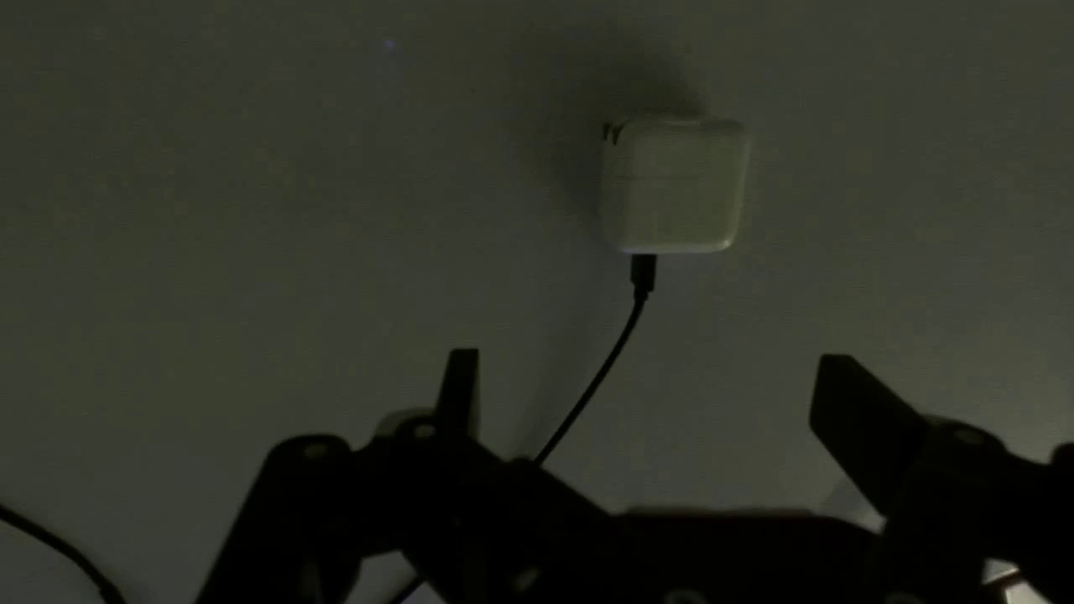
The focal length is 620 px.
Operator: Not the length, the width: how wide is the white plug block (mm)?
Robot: 47 mm or so.
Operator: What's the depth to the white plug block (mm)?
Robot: I'd say 200 mm.
